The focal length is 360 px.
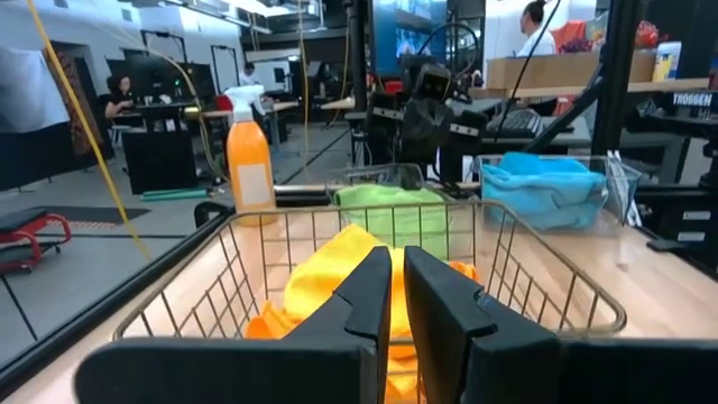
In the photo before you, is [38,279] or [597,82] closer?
[597,82]

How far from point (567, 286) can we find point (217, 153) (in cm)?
502.6

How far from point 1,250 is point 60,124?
376.5cm

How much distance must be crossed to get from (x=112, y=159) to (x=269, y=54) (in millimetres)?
3002

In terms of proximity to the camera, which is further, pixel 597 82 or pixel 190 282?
pixel 597 82

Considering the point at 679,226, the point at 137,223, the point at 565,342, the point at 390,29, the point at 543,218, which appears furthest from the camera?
the point at 137,223

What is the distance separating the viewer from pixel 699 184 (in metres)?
0.732

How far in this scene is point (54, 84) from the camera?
17.954 ft

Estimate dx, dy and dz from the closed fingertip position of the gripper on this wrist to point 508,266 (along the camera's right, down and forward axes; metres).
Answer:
(0.196, 0.067, 0.399)

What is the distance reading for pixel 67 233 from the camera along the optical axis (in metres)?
2.941

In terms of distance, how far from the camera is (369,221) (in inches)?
20.06

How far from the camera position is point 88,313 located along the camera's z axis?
0.418 metres

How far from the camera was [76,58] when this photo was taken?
17.307 feet

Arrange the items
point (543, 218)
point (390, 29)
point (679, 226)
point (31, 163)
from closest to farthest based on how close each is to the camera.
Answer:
1. point (543, 218)
2. point (679, 226)
3. point (390, 29)
4. point (31, 163)

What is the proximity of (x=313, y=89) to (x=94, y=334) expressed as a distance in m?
5.615

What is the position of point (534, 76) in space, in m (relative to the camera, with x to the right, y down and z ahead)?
(1.089, -0.811, 2.278)

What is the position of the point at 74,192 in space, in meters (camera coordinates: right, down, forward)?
(-3.636, -0.164, 4.549)

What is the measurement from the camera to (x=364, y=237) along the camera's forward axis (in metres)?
0.364

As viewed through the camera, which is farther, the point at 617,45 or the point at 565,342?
the point at 617,45

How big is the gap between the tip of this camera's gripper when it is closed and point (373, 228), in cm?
39.3

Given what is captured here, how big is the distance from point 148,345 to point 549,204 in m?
0.636

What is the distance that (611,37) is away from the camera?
634 millimetres

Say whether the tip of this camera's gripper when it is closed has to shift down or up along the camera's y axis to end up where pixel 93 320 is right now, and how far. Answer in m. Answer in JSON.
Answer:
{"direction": "down", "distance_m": 0.114}

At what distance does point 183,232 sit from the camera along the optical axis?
10.027 feet

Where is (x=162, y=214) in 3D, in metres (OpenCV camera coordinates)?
(-1.954, 0.092, 3.534)

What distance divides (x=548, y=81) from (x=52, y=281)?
3.464 meters

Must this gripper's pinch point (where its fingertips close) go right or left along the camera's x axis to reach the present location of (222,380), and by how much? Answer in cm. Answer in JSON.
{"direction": "left", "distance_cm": 2.3}
